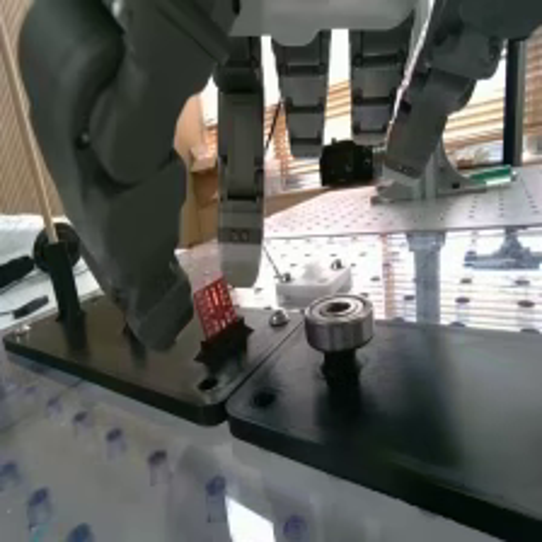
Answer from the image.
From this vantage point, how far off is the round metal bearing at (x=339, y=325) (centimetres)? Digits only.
10.5
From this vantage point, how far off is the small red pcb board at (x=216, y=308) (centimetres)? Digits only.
14.7
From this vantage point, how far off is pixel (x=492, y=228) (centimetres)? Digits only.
26.1
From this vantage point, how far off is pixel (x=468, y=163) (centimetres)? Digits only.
208.7
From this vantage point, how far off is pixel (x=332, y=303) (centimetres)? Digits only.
12.1
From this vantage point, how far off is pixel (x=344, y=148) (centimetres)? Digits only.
250.4
